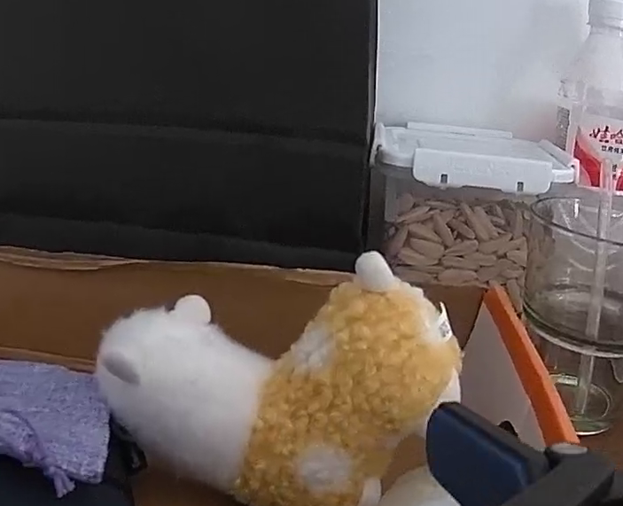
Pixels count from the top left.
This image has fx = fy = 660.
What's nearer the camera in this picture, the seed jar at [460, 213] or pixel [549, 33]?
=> the seed jar at [460, 213]
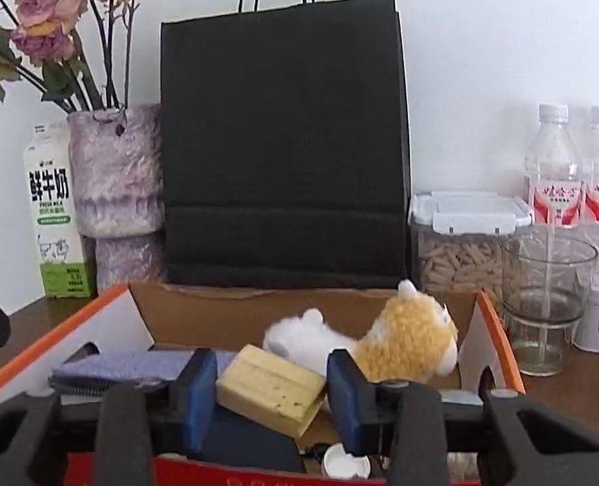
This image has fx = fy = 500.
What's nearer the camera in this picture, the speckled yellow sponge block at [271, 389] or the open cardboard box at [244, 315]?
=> the speckled yellow sponge block
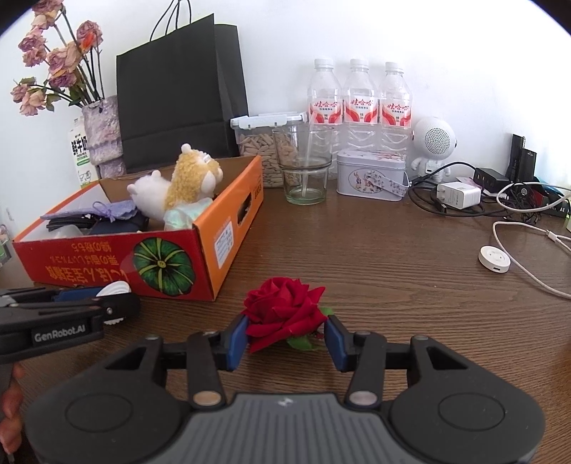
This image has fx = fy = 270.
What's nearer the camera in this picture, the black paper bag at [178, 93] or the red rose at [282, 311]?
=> the red rose
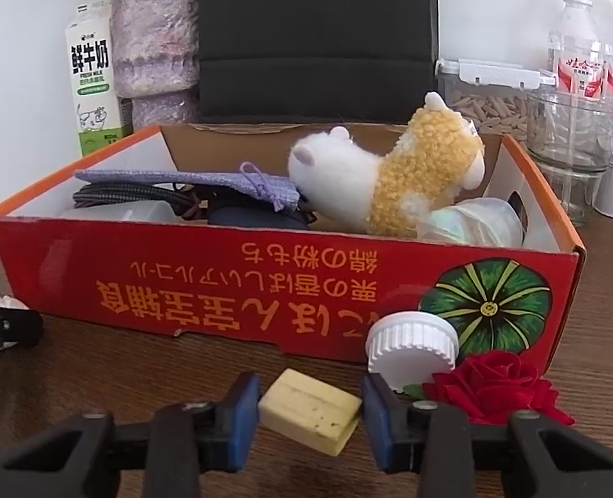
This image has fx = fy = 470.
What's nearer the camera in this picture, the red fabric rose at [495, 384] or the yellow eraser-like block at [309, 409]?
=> the yellow eraser-like block
